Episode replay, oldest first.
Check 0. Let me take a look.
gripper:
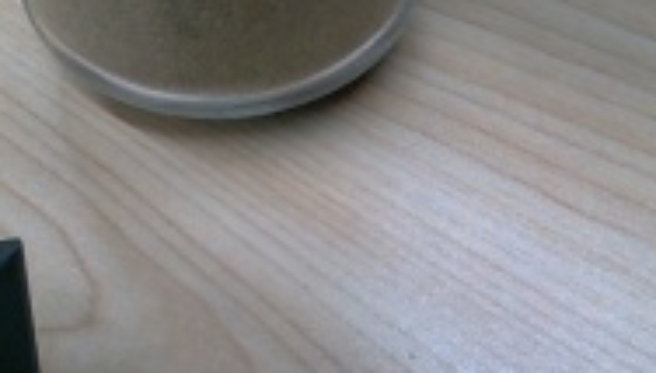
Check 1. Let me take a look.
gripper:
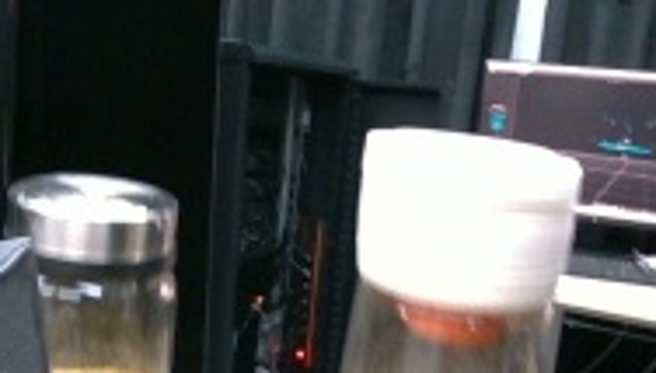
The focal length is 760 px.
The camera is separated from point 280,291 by 2.221 meters.
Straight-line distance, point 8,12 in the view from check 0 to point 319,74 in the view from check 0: 0.077 meters.
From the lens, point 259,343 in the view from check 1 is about 2.187 meters away.
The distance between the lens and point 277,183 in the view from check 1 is 2.091 meters.
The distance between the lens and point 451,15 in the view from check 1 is 2.128 meters.
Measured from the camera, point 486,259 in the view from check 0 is 0.130 meters away.
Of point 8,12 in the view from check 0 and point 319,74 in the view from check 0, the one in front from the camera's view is point 319,74 in the view from check 0.
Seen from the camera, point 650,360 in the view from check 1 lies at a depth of 2.055 meters.
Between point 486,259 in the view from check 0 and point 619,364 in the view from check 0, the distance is 0.027 meters.
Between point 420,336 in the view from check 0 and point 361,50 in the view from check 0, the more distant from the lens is point 361,50 in the view from check 0.
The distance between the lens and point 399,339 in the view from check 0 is 0.121 meters.
